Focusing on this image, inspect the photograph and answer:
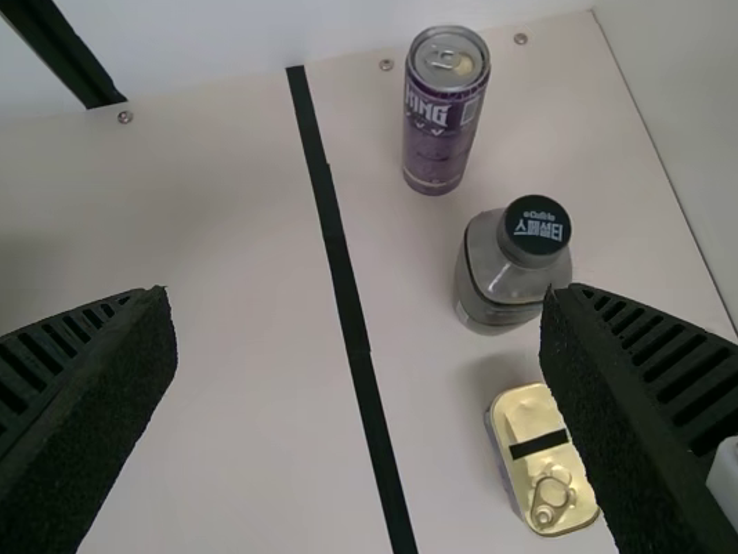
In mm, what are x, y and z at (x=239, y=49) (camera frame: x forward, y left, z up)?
(499, 118, 210)

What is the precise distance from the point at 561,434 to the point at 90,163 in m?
0.470

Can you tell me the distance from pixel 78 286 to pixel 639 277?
0.484 m

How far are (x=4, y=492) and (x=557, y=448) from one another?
36.9cm

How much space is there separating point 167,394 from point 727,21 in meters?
0.512

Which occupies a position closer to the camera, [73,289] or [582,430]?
[582,430]

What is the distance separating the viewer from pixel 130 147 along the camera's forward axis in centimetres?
51.7

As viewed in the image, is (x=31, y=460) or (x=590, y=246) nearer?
(x=31, y=460)

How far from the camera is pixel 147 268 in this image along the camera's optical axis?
0.479 meters

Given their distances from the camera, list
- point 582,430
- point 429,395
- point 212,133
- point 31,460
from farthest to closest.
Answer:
1. point 212,133
2. point 429,395
3. point 582,430
4. point 31,460

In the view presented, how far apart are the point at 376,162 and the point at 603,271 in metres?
0.224

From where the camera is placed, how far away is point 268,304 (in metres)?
0.464

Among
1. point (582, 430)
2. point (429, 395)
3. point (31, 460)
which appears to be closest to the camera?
point (31, 460)

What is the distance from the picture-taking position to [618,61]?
20.55 inches

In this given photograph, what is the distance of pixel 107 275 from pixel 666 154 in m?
0.511

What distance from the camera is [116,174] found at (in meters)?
0.509

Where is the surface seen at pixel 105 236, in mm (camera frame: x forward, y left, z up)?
(490, 233, 36)

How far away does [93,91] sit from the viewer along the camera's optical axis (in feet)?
1.679

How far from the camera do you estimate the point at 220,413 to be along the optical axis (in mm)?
439

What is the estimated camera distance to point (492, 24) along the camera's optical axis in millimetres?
537

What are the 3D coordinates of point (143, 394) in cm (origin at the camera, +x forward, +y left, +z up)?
(10.3, 4.2, -2.2)

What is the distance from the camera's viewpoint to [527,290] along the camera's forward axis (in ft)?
1.076
